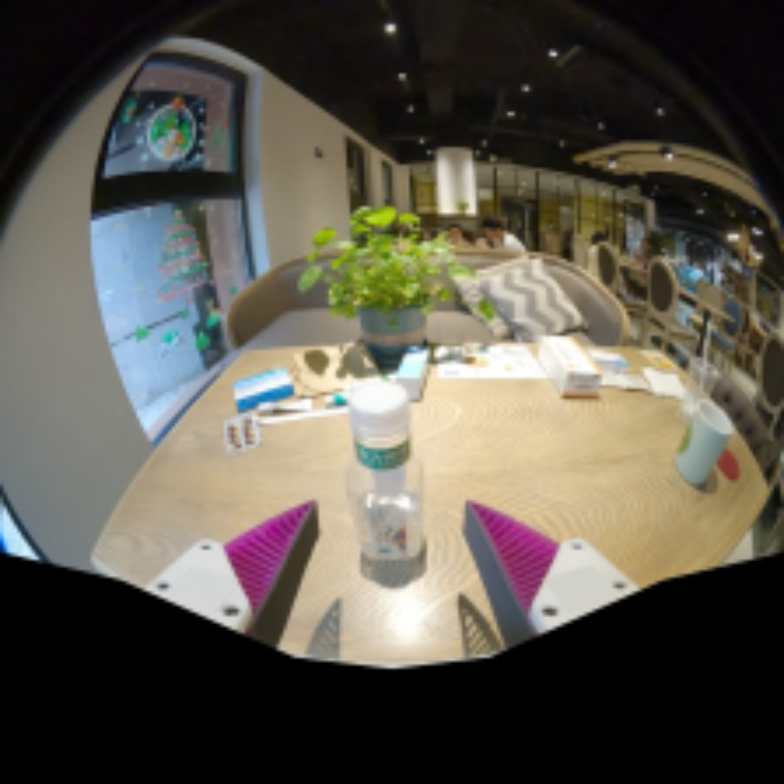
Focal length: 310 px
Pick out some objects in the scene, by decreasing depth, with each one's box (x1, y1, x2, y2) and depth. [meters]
gray sofa: [228, 252, 630, 350], 1.429 m
gray chevron pillow: [480, 259, 588, 343], 1.201 m
white paper sheet: [438, 346, 546, 378], 0.577 m
green potted plant: [298, 206, 472, 368], 0.492 m
blue and white box: [234, 368, 294, 413], 0.476 m
white paper sheet: [602, 371, 651, 392], 0.474 m
blue and white box: [396, 346, 430, 402], 0.468 m
white tissue box: [539, 336, 602, 399], 0.457 m
pill blister pack: [224, 413, 262, 455], 0.421 m
clear plastic bottle: [346, 382, 424, 560], 0.203 m

